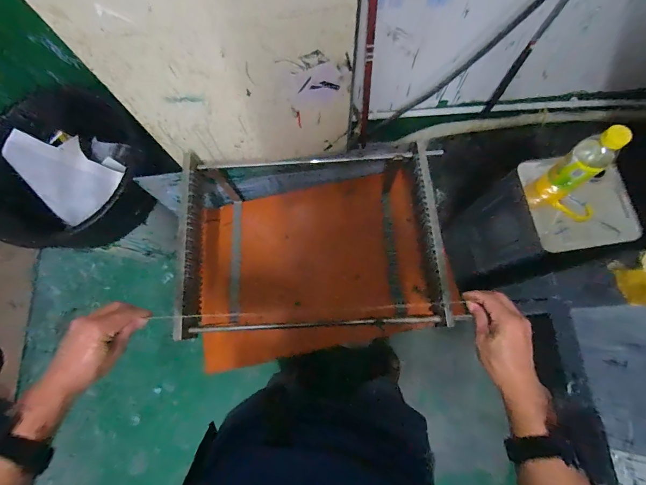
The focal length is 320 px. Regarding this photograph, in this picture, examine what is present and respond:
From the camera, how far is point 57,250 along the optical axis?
1.395 metres

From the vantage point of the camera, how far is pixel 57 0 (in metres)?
0.425

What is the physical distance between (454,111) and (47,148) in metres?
1.507

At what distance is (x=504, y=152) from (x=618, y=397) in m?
1.164

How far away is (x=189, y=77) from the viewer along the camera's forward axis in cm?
56.2

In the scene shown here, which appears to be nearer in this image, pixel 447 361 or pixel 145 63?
pixel 145 63

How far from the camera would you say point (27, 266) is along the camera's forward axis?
1.699 metres

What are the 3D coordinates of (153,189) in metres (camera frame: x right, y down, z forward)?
(-0.487, -0.152, 0.917)

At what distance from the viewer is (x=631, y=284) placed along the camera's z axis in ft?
1.669

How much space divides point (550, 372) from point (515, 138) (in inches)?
43.12

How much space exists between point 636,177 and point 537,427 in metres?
1.594

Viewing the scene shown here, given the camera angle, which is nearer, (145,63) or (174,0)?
(174,0)

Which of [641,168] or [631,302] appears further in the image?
[641,168]

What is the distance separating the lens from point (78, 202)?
1170 mm

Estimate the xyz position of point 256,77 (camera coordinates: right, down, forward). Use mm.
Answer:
(-122, -302, 583)

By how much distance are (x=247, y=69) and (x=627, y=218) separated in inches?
35.56

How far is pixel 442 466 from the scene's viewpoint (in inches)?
45.89

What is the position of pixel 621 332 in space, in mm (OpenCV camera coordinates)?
(510, 153, 543)

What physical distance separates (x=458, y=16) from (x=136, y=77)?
0.911 meters

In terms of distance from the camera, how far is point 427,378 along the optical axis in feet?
4.347

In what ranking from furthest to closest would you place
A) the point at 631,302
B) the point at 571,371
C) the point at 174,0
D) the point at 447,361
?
the point at 447,361 > the point at 571,371 > the point at 631,302 > the point at 174,0

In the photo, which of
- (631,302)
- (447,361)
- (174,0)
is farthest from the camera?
(447,361)

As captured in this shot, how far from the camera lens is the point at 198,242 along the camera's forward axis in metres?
0.743
